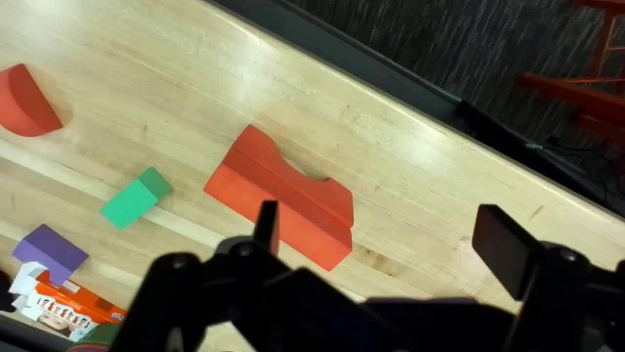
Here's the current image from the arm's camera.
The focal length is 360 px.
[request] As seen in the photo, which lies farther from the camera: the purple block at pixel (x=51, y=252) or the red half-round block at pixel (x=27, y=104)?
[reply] the purple block
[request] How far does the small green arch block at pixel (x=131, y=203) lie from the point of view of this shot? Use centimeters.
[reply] about 43 cm
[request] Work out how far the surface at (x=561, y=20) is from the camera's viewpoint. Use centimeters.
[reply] about 121 cm
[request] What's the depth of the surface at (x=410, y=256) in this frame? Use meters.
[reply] about 0.49 m
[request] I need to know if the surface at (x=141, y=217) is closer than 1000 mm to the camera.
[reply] yes
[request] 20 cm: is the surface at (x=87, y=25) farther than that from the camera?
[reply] yes
